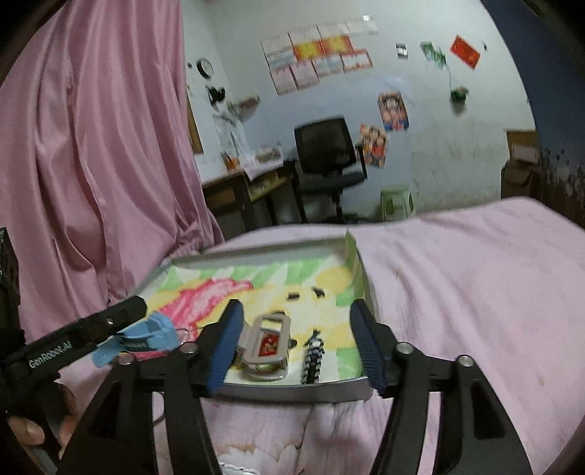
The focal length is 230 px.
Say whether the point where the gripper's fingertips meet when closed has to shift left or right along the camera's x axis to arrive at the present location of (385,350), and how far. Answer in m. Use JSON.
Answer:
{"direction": "right", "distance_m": 0.034}

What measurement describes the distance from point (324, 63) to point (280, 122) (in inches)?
28.91

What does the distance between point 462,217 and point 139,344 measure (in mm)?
560

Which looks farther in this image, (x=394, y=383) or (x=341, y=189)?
(x=341, y=189)

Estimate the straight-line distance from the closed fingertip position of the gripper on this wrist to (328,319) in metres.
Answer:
0.110

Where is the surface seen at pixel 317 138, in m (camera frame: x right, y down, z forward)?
(0.191, -0.882, 1.683)

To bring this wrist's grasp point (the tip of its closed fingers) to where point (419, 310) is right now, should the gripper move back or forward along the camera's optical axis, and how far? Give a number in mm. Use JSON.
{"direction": "forward", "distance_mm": 69}

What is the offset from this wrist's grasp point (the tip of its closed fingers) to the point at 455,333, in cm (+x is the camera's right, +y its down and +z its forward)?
(14.8, 4.3, 2.6)

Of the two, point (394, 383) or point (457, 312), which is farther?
point (457, 312)

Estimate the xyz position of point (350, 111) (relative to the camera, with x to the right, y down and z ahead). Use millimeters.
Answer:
(497, -1189, 1686)

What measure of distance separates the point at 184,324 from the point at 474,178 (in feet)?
8.071

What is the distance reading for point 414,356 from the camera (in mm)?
67

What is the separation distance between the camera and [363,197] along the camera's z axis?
1.967 m

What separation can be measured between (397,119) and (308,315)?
2040 millimetres

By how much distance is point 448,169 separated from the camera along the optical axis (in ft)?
5.437

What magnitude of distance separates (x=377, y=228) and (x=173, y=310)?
0.418 m

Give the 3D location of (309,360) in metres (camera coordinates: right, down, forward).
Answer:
(0.014, 0.097, 0.173)

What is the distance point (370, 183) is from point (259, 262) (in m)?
1.808

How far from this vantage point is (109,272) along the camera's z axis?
0.488 m

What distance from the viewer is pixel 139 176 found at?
68.6 centimetres

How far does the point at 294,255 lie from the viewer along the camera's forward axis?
0.362 metres

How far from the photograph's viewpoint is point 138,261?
0.653 metres

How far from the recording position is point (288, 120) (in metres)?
1.819

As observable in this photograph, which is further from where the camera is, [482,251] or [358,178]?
[358,178]

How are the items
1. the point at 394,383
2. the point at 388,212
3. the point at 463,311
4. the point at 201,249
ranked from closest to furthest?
the point at 394,383 → the point at 463,311 → the point at 201,249 → the point at 388,212

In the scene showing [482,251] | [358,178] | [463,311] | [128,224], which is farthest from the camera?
[358,178]

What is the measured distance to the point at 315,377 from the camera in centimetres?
15.7
